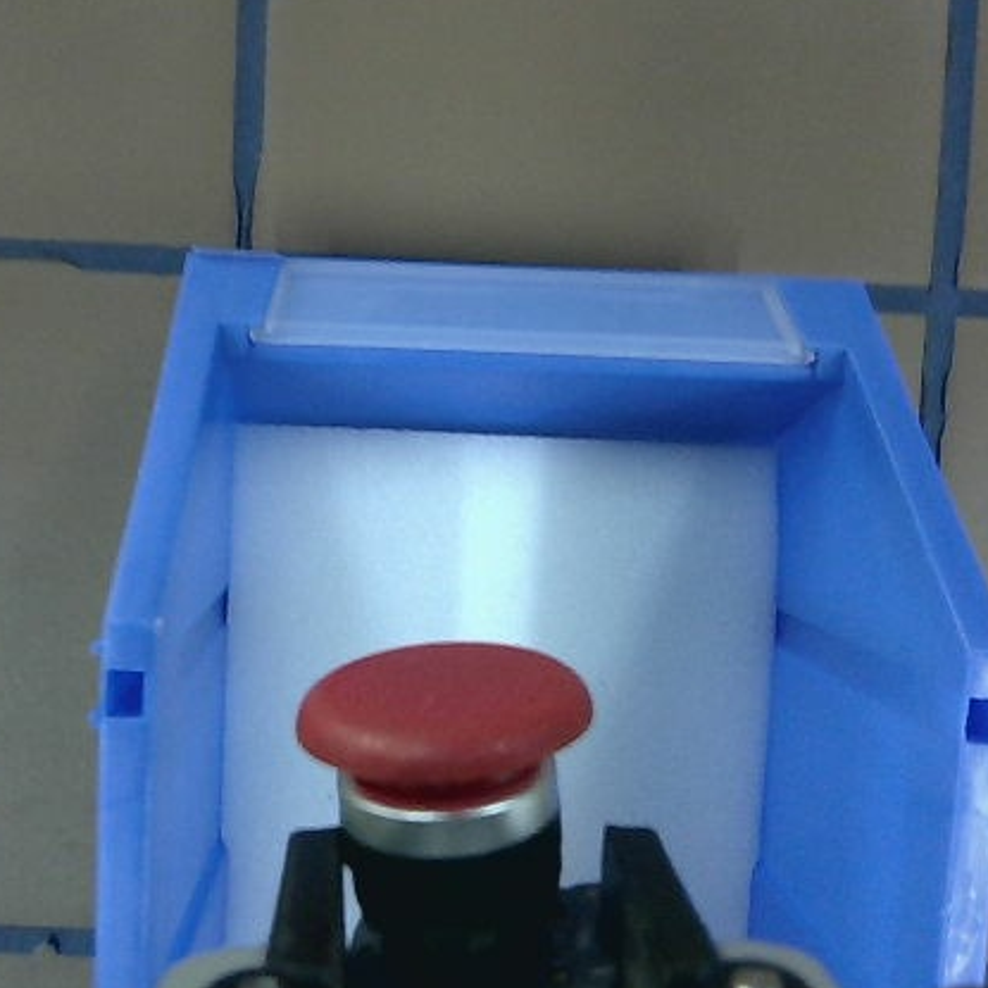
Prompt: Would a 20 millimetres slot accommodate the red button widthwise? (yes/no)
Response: No.

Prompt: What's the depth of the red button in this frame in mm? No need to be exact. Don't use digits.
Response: One hundred forty-four millimetres.

